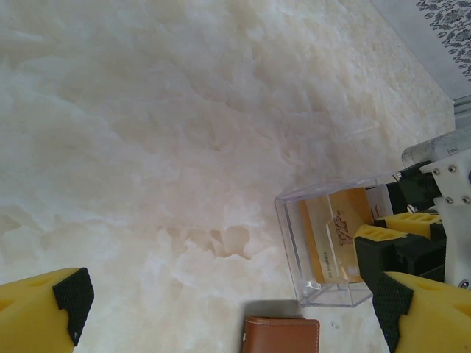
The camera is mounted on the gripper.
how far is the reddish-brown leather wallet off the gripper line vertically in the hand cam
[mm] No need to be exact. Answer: 133 down
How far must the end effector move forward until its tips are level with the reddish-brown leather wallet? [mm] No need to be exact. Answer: 77
